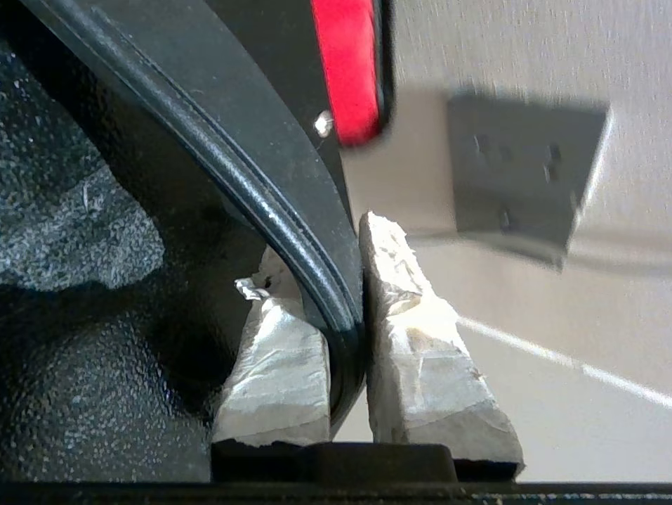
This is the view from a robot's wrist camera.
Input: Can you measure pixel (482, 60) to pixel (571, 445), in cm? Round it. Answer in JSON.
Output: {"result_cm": 46}
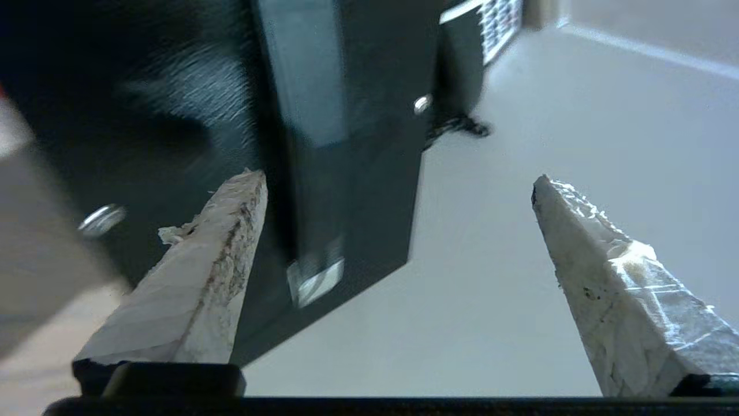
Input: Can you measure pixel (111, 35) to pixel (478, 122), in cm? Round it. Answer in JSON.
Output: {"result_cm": 36}
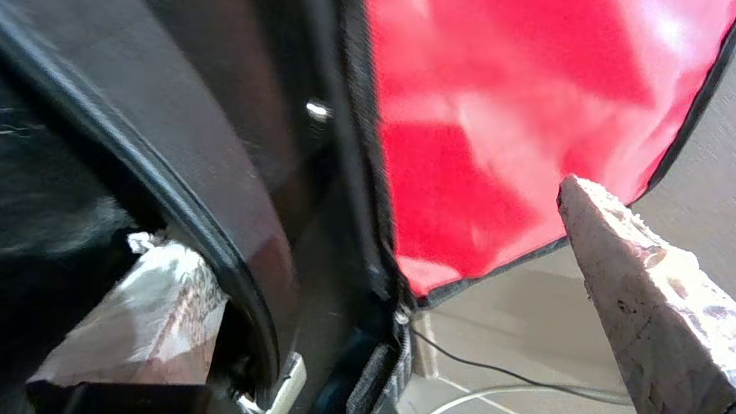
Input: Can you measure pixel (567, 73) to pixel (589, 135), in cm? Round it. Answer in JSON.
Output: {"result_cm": 4}
